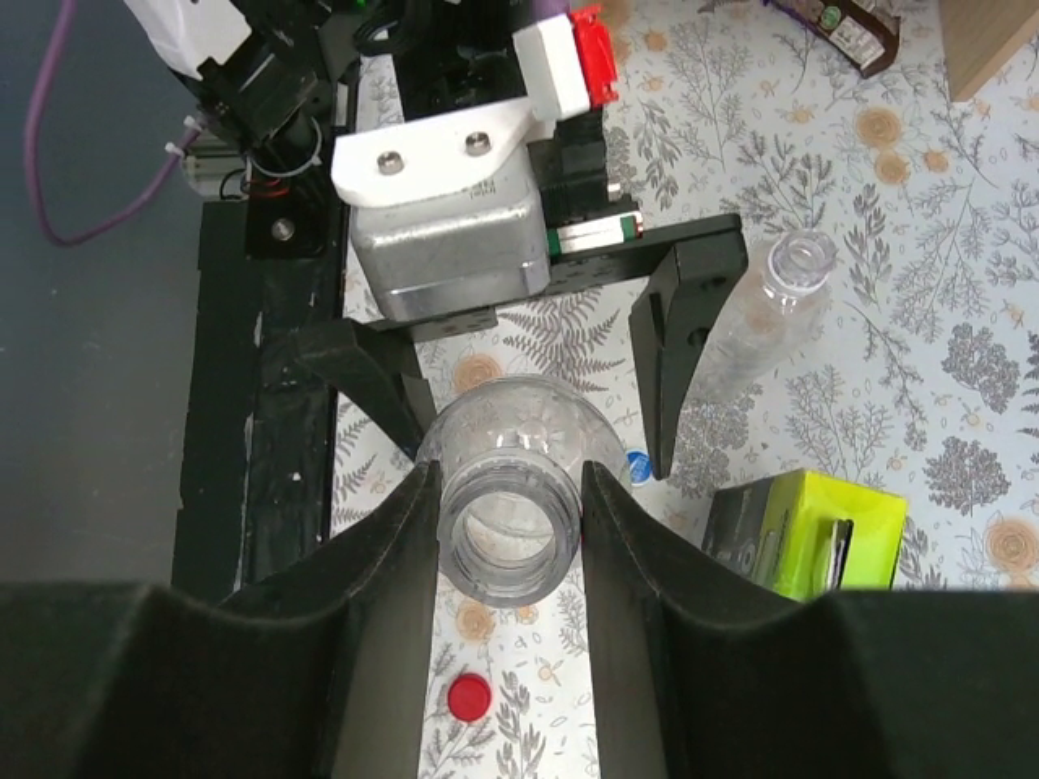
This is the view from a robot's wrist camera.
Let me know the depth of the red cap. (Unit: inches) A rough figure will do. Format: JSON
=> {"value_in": 18}
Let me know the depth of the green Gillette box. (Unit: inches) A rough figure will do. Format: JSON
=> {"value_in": 12}
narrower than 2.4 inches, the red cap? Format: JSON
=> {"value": true}
